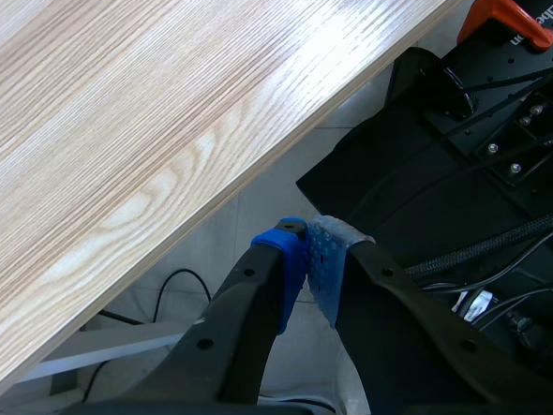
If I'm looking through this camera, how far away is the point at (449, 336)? 6.5 cm.
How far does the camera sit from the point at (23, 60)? 26.5 cm.
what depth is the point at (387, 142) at 42.2 cm.
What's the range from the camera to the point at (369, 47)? 20.6 cm.
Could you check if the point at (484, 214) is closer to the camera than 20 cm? Nope.
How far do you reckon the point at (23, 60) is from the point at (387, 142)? 34.6 cm.
